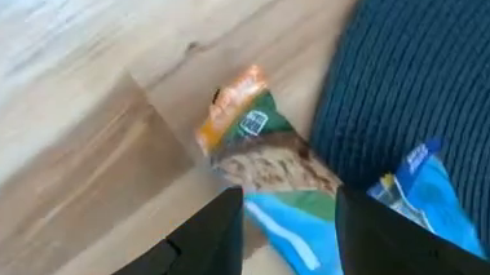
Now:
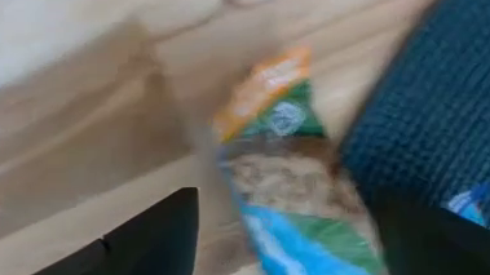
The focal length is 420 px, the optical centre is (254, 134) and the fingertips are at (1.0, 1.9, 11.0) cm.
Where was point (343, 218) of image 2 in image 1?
[319, 188]
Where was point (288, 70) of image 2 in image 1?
[249, 86]
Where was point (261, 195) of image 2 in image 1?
[249, 183]
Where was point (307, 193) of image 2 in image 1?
[284, 174]
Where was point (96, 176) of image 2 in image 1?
[126, 201]
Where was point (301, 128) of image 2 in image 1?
[270, 127]
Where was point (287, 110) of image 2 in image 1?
[256, 116]
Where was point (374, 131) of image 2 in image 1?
[332, 116]
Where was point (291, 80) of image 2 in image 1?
[253, 93]
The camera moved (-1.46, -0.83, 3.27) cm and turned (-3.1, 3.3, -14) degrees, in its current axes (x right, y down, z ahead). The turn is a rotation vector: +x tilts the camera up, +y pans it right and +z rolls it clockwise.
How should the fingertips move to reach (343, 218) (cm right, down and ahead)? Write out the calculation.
Match in image 1: (319, 188)
Lens distortion: small
Corrected for the turn = (319, 188) rotated by (3.1, -3.3, 14) degrees = (282, 176)
Disparity in x = 282 − 343 = -61 px
Pixels from centre = 282 − 254 = 28 px
Depth = (focal length × move right − pixels from centre × move ahead) / disparity = (420 × (-1.46) − 28 × 3.27) / (-61) = (-613.2 − 91.56) / (-61) = -704.76 / (-61) = 11.6 cm
Right of the camera = (x − centre x) × depth / focal length = (343 − 254) × 11.6 / 420 = 2.5 cm
Down from the camera = (y − centre y) × depth / focal length = (218 − 134) × 11.6 / 420 = 2.3 cm
Offset = (right, down, depth) − fingertips = (2.5, 2.3, 11.6) − (1.0, 1.9, 11.0) = (1.5, 0.4, 0.6) cm
Between the fingers? yes
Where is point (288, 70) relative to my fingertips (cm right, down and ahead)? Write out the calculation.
Match in image 1: (249, 86)
Lens distortion: small
Corrected for the turn = (249, 86) rotated by (3.1, -3.3, 14) degrees = (240, 60)
Disparity in x = 240 − 288 = -48 px
Pixels from centre = 240 − 254 = -14 px
Depth = (focal length × move right − pixels from centre × move ahead) / disparity = (420 × (-1.46) − (-14) × 3.27) / (-48) = (-613.2 − (-45.78)) / (-48) = -567.42 / (-48) = 11.8 cm
Right of the camera = (x − centre x) × depth / focal length = (288 − 254) × 11.8 / 420 = 1.0 cm
Down from the camera = (y − centre y) × depth / focal length = (70 − 134) × 11.8 / 420 = -1.8 cm
Offset = (right, down, depth) − fingertips = (1.0, -1.8, 11.8) − (1.0, 1.9, 11.0) = (0.0, -3.7, 0.8) cm
Between the fingers? no
